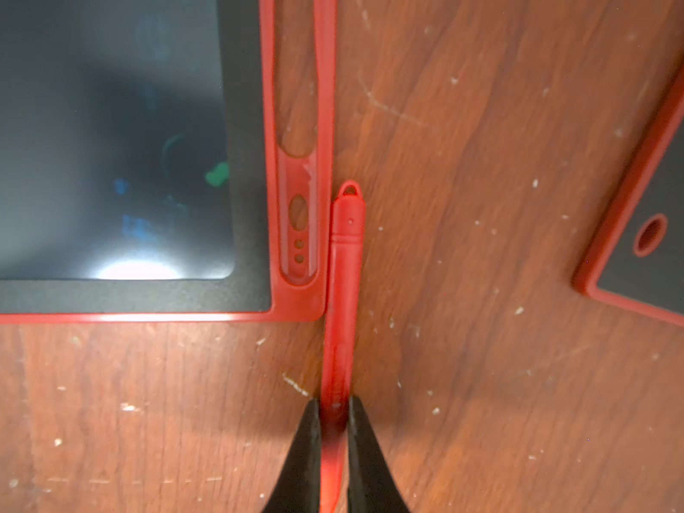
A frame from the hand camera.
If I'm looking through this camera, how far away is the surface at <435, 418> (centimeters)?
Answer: 9.9 centimeters
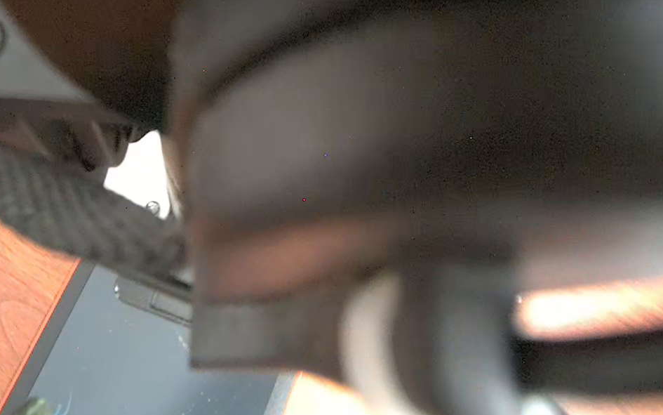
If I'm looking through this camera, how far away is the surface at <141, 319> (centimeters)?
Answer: 26.4 centimeters
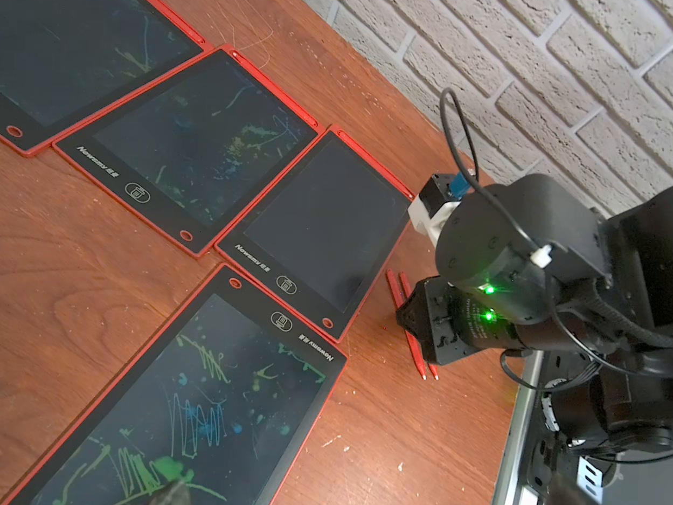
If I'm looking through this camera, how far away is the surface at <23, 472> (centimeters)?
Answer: 23.6 centimeters
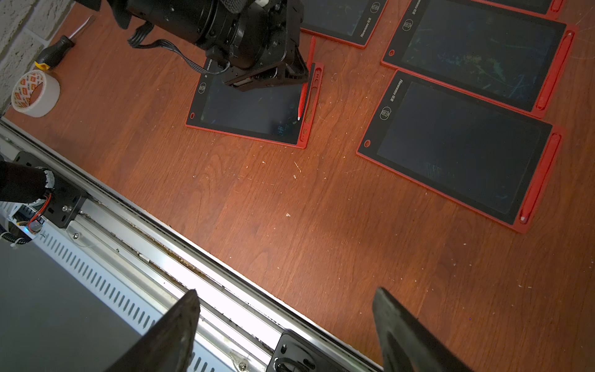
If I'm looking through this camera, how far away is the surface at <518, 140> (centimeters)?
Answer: 27.8 centimeters
